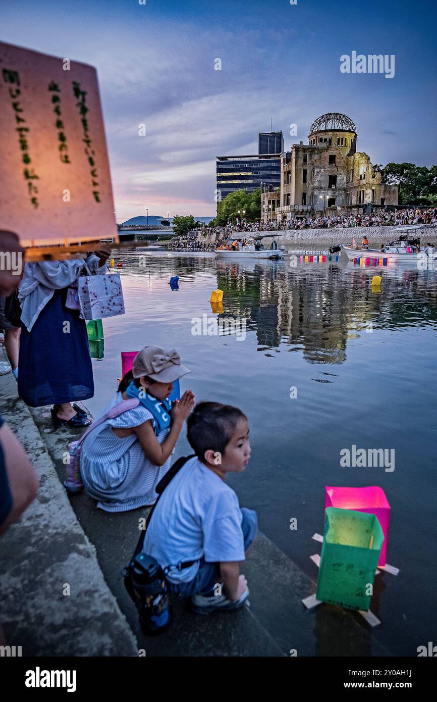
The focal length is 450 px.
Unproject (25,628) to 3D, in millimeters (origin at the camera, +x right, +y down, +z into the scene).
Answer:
(-841, 1211, 1957)

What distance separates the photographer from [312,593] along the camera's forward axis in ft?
8.43

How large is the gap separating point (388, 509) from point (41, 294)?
324cm

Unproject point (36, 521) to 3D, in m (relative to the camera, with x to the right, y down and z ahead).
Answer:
(-1.09, 1.02, 2.69)

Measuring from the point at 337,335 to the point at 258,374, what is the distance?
3.53m

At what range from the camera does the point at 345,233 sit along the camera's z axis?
51312mm

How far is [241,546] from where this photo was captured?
2.17 meters

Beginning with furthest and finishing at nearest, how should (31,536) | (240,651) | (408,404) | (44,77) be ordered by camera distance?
(408,404)
(31,536)
(240,651)
(44,77)

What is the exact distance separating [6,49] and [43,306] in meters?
2.98

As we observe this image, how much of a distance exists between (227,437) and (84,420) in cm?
250

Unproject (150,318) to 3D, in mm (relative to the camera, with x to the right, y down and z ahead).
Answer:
(-1878, -894, 12305)

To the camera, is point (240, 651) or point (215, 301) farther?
point (215, 301)

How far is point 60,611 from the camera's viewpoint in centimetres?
204

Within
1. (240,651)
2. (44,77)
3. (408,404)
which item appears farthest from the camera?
(408,404)

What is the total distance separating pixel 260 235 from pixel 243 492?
216 ft

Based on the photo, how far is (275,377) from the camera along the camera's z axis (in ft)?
22.7

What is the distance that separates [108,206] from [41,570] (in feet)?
6.30

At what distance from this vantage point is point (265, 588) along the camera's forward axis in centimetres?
257

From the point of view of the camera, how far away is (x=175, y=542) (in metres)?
2.23

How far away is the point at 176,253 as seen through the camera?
235 ft

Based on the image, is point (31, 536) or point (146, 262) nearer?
point (31, 536)

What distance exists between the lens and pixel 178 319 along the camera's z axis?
12.0 metres

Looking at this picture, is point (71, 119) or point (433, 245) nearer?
point (71, 119)
